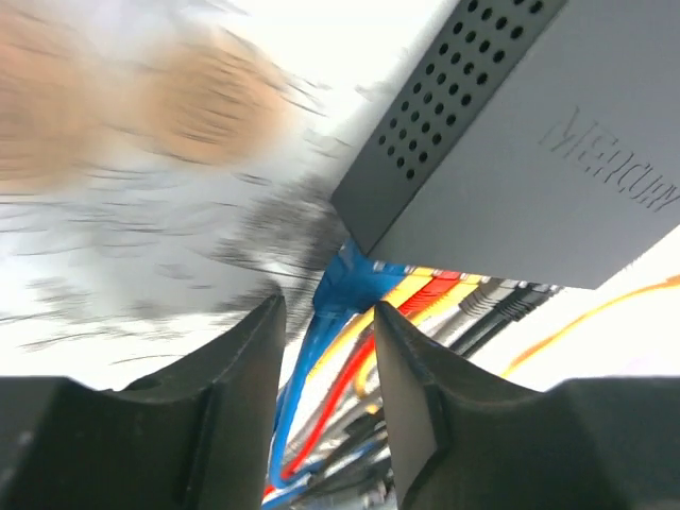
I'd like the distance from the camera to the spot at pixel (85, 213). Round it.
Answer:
Roughly 10 centimeters.
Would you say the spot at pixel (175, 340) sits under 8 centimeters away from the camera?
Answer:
Nope.
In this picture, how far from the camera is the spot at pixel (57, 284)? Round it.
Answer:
Roughly 11 centimeters.
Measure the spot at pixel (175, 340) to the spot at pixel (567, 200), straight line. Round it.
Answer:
Roughly 13 centimeters.
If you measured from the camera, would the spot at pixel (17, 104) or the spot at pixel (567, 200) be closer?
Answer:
The spot at pixel (17, 104).
